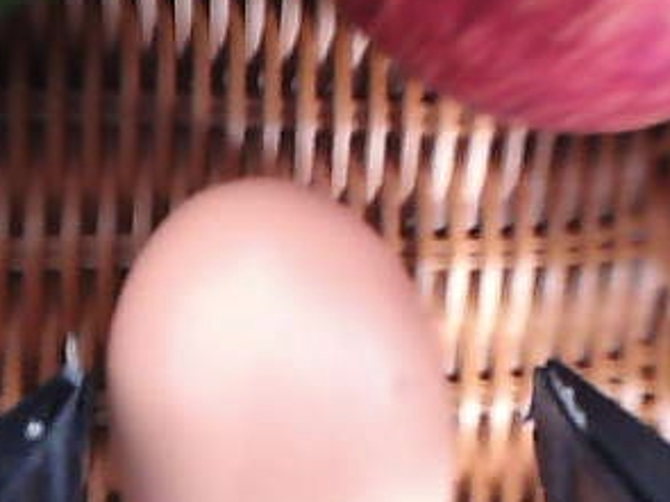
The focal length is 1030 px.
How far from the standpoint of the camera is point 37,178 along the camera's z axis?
149 mm

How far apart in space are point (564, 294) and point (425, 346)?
4.2cm

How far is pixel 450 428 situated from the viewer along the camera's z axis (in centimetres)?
13.1

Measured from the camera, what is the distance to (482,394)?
0.528ft

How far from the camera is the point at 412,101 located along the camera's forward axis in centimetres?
15.3

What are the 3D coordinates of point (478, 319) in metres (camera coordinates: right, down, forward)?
(0.022, 0.010, 0.160)

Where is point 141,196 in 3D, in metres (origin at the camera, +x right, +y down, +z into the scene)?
(-0.028, -0.008, 0.151)

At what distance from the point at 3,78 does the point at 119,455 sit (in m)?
0.056

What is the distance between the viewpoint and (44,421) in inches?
4.36

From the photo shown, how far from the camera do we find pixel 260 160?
15.3 cm

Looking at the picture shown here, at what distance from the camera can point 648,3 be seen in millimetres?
89

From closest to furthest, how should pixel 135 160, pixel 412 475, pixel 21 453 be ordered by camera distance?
1. pixel 21 453
2. pixel 412 475
3. pixel 135 160

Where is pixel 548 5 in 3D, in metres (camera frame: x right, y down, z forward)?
(0.019, -0.022, 0.091)

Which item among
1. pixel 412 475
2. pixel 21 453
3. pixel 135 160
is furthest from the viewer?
pixel 135 160

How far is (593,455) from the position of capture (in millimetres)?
105

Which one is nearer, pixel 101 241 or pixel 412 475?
pixel 412 475

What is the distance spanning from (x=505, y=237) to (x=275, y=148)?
38mm

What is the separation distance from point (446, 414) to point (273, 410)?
0.024 m

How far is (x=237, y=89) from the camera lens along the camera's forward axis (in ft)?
0.490

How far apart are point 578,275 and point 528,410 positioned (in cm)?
2.2

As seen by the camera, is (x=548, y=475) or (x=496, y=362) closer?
(x=548, y=475)

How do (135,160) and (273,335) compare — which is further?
(135,160)
